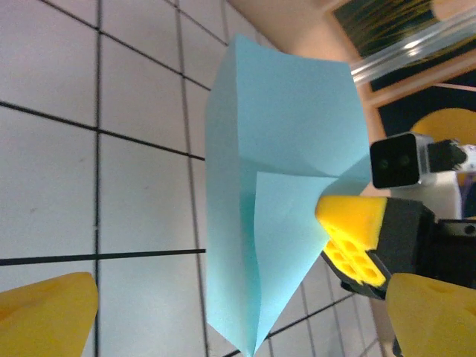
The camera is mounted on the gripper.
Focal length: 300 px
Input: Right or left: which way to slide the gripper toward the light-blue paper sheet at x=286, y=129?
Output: right
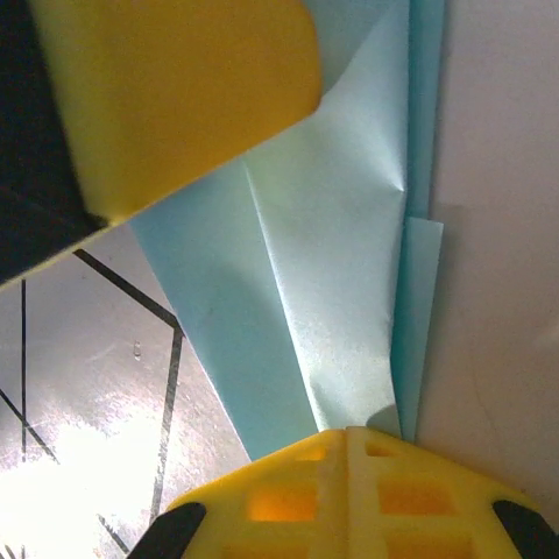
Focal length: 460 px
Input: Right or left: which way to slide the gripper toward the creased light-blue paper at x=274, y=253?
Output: left
